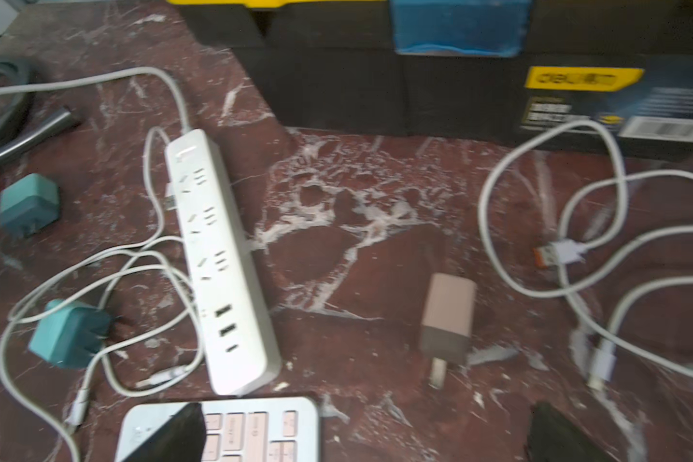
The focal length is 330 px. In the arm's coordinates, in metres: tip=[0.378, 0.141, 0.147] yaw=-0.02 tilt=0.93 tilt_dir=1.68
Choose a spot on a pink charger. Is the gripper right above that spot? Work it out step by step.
Pink charger: at (447, 317)
Where the gripper would land: (400, 409)
Offset right in the picture ≈ 0.033 m
Offset up in the picture ≈ 0.046 m
Picture right, in the arm's axes = (cos(yaw), sin(yaw)) = (cos(-0.02), sin(-0.02)) = (1.000, -0.020)
Picture up, in the arm's axes = (-sin(yaw), cos(yaw)) = (0.020, 1.000)
Move = offset right × picture right + offset up × picture up = 0.033 × (1.000, -0.020) + 0.046 × (0.020, 1.000) = (0.034, 0.045) m
New position = tip + move = (0.378, 0.141) + (0.034, 0.045) = (0.412, 0.186) m
Length of the move = √(0.034² + 0.045²) = 0.056 m
Lined up (within 0.02 m)? 0.056 ≥ 0.02, so no
